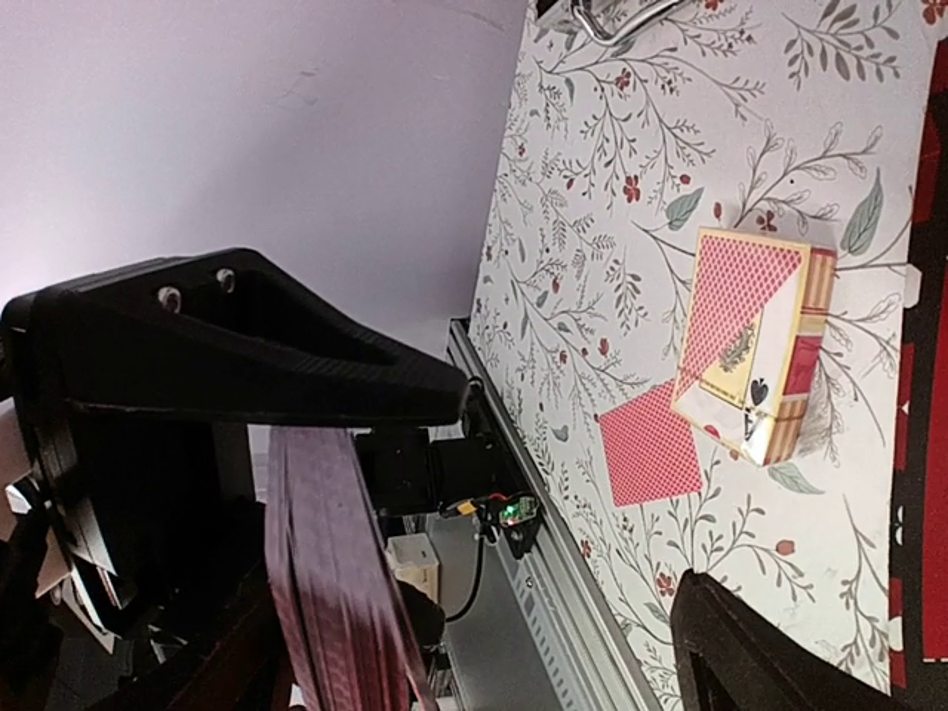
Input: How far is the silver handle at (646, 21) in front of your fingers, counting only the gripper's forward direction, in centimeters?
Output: 24.3 cm
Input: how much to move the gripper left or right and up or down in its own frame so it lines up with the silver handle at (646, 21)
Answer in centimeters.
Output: Right 10.1 cm, up 16.2 cm
